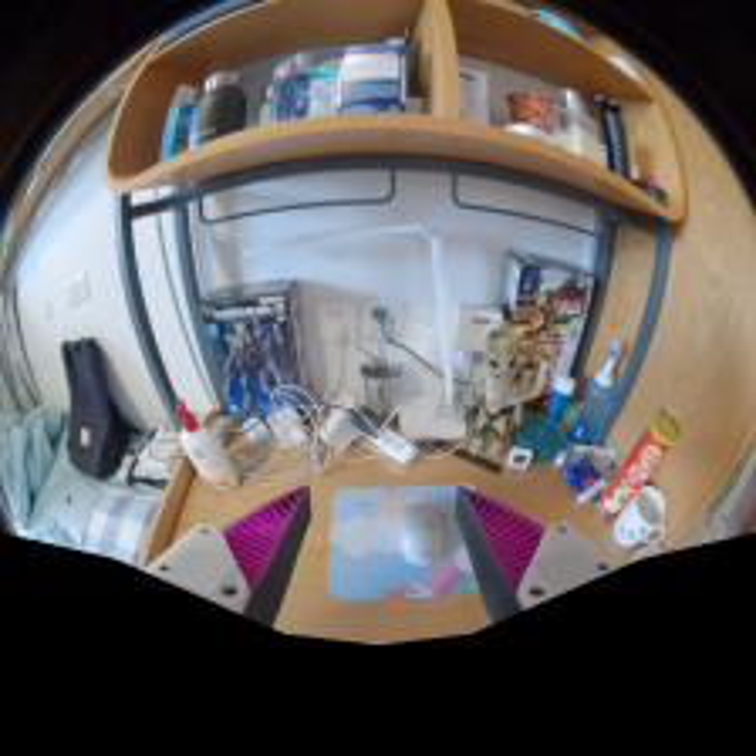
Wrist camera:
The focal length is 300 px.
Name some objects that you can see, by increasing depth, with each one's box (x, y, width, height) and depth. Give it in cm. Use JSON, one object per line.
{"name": "white computer mouse", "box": [398, 503, 44, 64], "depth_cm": 38.9}
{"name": "blue mouse pad", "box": [327, 483, 149, 118], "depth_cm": 39.0}
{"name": "white bottle with red cap", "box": [176, 398, 64, 91], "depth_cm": 42.2}
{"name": "blue snack package", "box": [560, 456, 48, 47], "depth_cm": 45.4}
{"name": "white power strip", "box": [368, 429, 50, 33], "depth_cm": 53.9}
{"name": "blue robot figure", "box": [223, 317, 61, 101], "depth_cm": 54.6}

